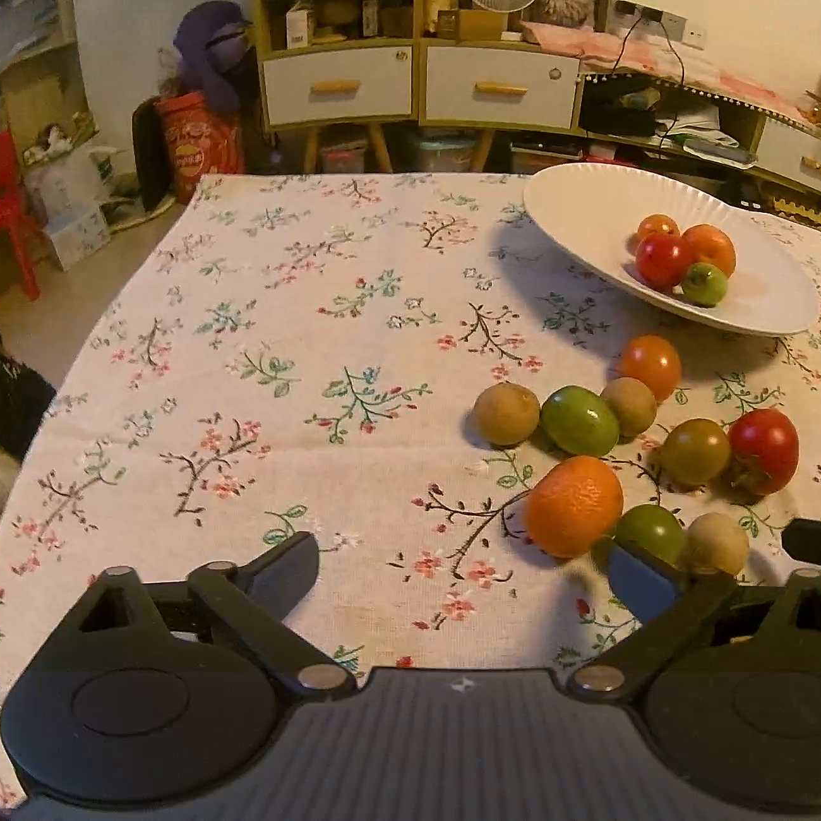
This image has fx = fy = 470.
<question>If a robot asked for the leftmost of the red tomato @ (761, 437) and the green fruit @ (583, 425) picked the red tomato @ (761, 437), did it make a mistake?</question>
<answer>yes</answer>
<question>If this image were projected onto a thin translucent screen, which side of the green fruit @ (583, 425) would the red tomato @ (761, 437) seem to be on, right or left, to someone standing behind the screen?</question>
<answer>left</answer>
